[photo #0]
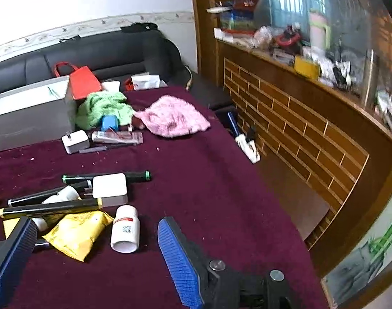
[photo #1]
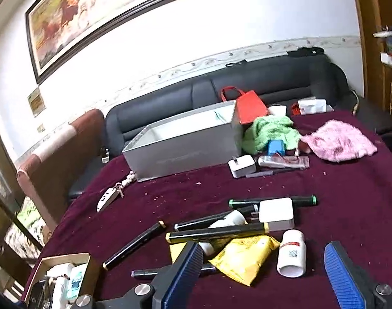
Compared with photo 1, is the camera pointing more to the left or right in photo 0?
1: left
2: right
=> 2
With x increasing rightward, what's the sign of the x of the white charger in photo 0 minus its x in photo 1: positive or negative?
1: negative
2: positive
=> 1
